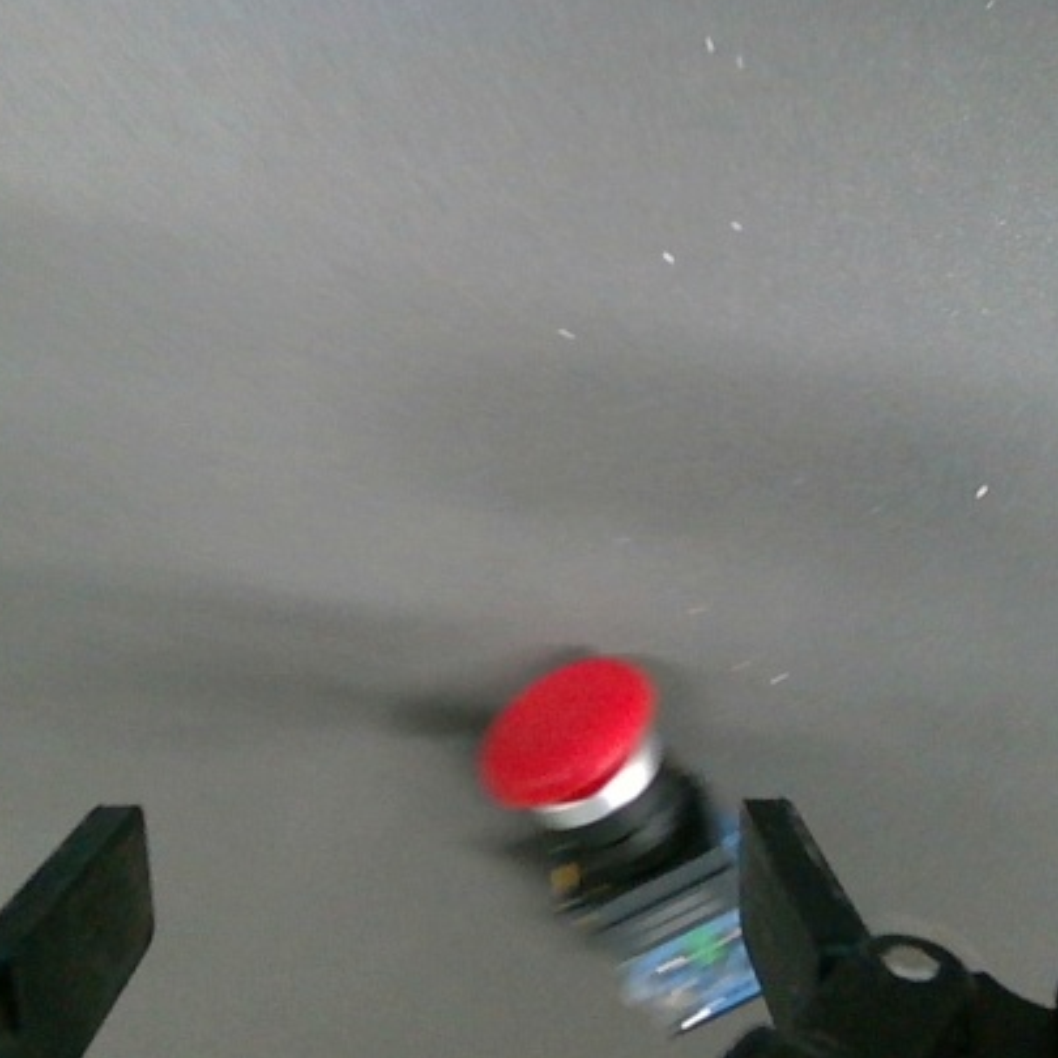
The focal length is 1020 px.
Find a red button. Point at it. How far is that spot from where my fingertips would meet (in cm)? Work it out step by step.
Where the fingertips would meet: pixel (448, 869), depth: about 16.4 cm
Red button: pixel (560, 743), depth: about 20.6 cm
Ahead = object depth - fingertip depth = 20.6 - 16.4 = 4.2 cm
Right of the fingertips: about 2.0 cm
Down from the fingertips: about -1.0 cm
Distance = sqrt(ahead^2 + right^2 + down^2) = sqrt(4.2^2 + 2.0^2 + (-1.0)^2) = 4.8 cm
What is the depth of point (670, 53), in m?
0.193
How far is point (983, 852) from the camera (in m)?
0.244
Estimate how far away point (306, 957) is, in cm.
25.2
